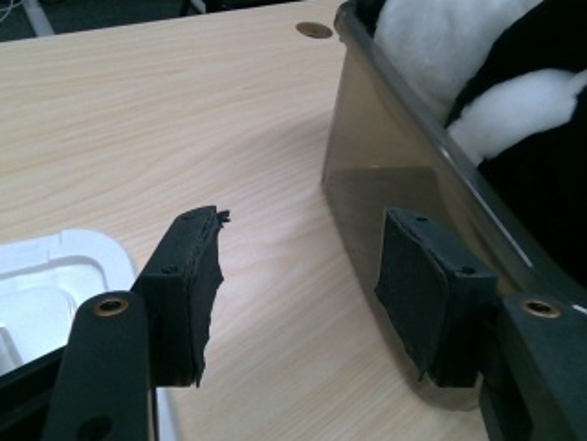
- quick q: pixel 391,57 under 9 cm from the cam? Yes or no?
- No.
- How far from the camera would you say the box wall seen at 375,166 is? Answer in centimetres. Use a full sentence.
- In camera coordinates, the box wall seen at 375,166 has a depth of 23.0 cm.
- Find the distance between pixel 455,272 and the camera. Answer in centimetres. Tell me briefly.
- Looking through the camera, pixel 455,272 is about 7.5 cm away.
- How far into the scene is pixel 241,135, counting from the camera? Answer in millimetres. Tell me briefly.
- Pixel 241,135 appears at a camera distance of 351 mm.
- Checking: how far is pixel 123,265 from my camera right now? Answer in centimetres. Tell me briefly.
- Measured from the camera, pixel 123,265 is 23.0 cm away.
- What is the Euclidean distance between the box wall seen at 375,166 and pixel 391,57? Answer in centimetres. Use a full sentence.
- The actual distance between the box wall seen at 375,166 and pixel 391,57 is close to 5.8 cm.
